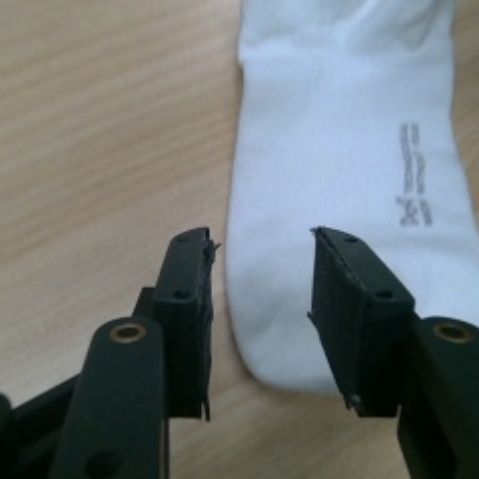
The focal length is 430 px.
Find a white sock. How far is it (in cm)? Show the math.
Location: (348, 164)
Opposite edges: (232, 195), (468, 195)
Size in the image = 468 - 232 = 236 px
Real size ≈ 8.2 cm
Distance from the camera = focal length * real size / size in the image = 430 * 8.2 / 236 = 14.9 cm
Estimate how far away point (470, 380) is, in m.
0.056
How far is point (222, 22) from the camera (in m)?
0.182
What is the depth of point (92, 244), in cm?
14.0
